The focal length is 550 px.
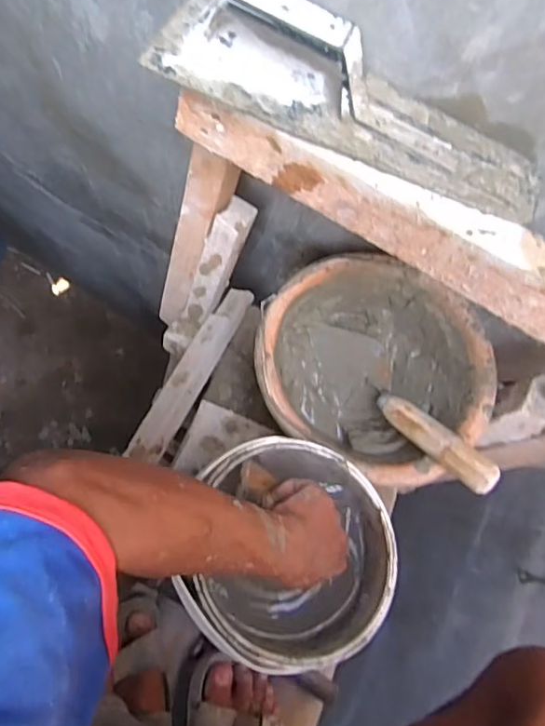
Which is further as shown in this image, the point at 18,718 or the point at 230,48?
the point at 230,48

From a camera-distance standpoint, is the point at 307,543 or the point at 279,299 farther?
the point at 279,299

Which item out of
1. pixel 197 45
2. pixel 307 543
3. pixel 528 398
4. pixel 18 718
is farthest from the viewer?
pixel 528 398

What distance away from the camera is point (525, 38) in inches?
13.28

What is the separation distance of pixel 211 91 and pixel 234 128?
0.043m

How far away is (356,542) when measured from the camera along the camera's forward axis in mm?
628

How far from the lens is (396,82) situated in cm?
41.4

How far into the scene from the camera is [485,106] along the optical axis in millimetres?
404

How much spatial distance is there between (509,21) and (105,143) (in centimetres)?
67.3

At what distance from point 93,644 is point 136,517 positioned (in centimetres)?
6.4

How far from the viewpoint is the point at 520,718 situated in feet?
1.364

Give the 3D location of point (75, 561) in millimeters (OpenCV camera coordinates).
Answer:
(-101, 98, 283)

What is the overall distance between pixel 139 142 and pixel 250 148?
0.451m

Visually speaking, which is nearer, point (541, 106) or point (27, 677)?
point (27, 677)

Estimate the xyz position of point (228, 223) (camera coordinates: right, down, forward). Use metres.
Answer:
(-0.050, -0.153, 0.579)

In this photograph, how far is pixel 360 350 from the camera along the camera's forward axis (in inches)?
28.60

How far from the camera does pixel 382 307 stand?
0.740 metres

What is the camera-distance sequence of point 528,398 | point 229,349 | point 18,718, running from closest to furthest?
1. point 18,718
2. point 528,398
3. point 229,349

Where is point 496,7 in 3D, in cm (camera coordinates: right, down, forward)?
(13.1, -21.4, 32.7)

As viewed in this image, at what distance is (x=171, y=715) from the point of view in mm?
660

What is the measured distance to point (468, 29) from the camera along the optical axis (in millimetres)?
349

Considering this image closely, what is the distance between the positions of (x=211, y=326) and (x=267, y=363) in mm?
219

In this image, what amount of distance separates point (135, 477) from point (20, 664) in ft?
0.436
